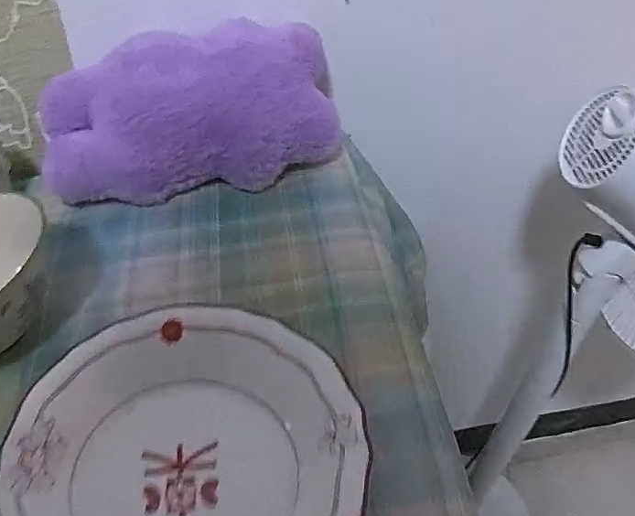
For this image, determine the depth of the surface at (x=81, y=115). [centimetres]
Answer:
It's 40.5 centimetres away.
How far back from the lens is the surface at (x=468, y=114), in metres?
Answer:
That's 0.524 metres.
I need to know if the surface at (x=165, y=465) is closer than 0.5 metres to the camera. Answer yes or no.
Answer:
Yes.
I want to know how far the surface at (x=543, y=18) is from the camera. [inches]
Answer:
Its depth is about 18.0 inches.
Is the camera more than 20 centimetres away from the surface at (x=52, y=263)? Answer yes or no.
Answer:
Yes.
